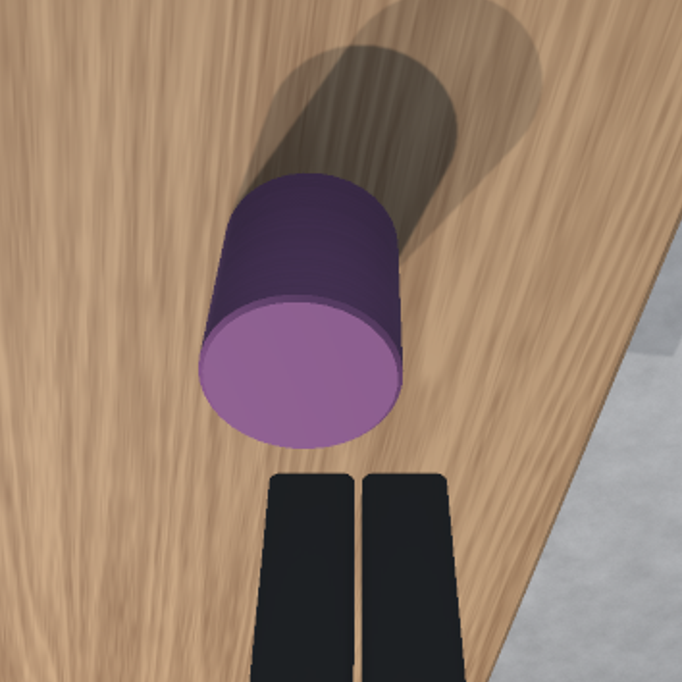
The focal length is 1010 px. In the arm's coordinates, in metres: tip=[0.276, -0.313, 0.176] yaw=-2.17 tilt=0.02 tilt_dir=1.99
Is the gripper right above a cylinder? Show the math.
Cylinder: at (305, 314)
Where the gripper would land: (364, 34)
Error right in the image ≈ -0.010 m
Error up in the image ≈ -0.033 m
Image right, in the arm's axes = (cos(yaw), sin(yaw)) = (cos(-2.17), sin(-2.17)) = (-0.564, -0.826)
Image up, in the arm's axes = (-sin(yaw), cos(yaw)) = (0.826, -0.564)
Move = error right * image right + error up * image up = -0.010 * (-0.564, -0.826) + (-0.033) * (0.826, -0.564) = (-0.022, 0.027) m
New position = tip + move = (0.276, -0.313) + (-0.022, 0.027) = (0.254, -0.286) m
Distance to move = sqrt((-0.022)^2 + 0.027^2) = 0.035 m
Lined up (within 0.02 m)? 0.035 >= 0.02, so no
